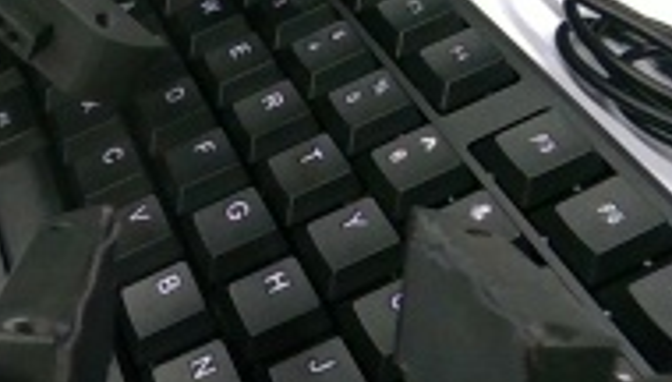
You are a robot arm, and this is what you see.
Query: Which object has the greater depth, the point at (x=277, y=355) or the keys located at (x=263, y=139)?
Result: It's the keys located at (x=263, y=139).
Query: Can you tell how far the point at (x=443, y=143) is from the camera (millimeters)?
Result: I'd say 163 mm.
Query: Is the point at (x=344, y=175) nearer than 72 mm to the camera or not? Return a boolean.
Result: false
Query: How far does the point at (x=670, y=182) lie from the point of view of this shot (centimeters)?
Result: The depth is 18.0 cm.
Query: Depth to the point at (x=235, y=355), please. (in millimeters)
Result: Looks like 144 mm.
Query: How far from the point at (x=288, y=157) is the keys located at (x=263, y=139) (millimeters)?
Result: ~8 mm
